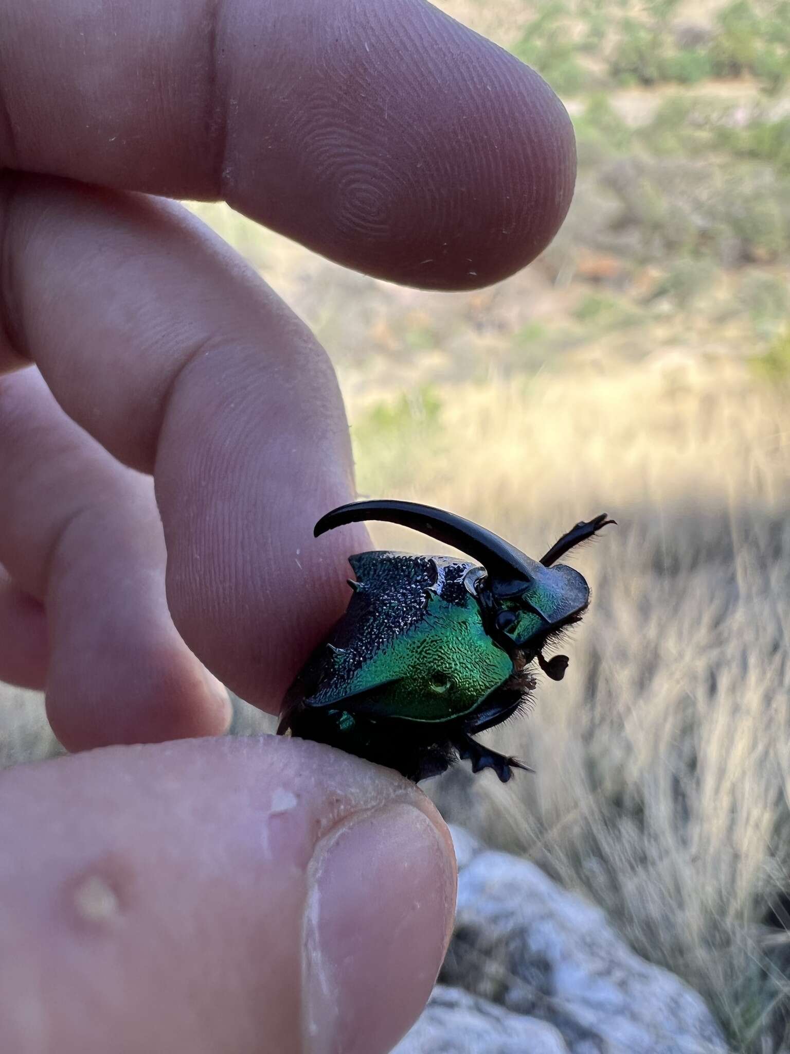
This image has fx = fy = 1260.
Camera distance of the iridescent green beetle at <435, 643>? about 8.2 centimetres
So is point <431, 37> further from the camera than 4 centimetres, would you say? yes
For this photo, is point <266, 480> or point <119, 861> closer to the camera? point <119, 861>
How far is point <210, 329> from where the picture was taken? about 10.9 centimetres
